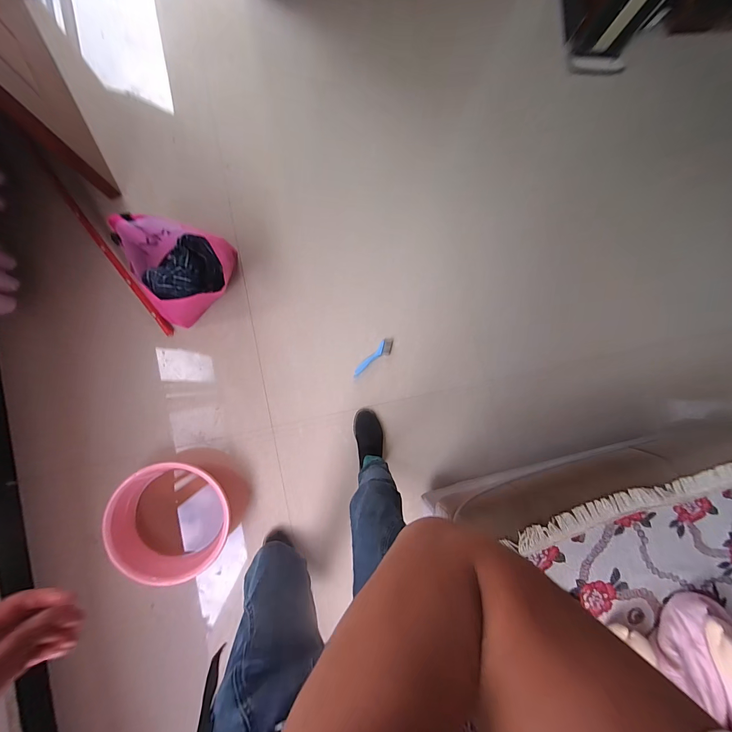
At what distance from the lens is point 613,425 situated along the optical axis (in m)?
1.15

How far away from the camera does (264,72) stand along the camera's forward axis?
1.28 meters

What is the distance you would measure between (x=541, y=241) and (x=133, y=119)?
217.5cm

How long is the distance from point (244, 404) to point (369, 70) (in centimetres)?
147.1

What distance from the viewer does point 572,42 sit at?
1.33 meters

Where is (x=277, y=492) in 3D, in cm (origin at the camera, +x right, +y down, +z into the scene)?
(-29.9, 42.5, 109.5)

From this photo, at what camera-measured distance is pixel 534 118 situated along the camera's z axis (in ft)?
5.29

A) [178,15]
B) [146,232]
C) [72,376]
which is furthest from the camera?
[178,15]

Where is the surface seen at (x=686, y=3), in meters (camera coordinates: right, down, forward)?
(1.245, -1.405, 1.264)

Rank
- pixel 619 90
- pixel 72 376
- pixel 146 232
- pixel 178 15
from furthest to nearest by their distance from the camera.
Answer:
pixel 619 90
pixel 178 15
pixel 72 376
pixel 146 232

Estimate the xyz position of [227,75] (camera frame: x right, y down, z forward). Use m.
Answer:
(-0.529, -1.110, 1.246)

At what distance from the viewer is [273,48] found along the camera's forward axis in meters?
1.31

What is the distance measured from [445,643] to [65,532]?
1342 mm

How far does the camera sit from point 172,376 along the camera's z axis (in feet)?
3.50

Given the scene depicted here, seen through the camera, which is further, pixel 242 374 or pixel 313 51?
pixel 313 51

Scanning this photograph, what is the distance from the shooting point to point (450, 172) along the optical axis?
1754mm

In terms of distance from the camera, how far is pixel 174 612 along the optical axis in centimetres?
106.4

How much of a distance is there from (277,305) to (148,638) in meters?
1.14

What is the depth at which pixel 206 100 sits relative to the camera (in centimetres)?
117.5

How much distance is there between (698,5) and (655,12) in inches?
6.49

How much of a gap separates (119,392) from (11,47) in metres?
0.95

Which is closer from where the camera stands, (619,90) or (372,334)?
(372,334)

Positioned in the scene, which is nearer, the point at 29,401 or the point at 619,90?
the point at 29,401
